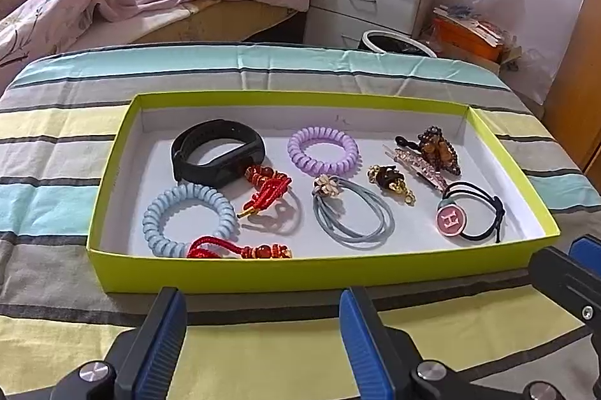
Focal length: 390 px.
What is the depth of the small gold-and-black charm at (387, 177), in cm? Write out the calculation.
Real size ≈ 3.8 cm
Edges: (372, 166), (415, 199)
Size in pixels = √((415 − 372)² + (199 − 166)²) = 54 px
Distance = focal length × real size / size in pixels = 390 × 3.8 / 54 = 27.4 cm
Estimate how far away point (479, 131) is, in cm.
29.2
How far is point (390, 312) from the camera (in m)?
0.198
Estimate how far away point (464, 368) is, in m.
0.173
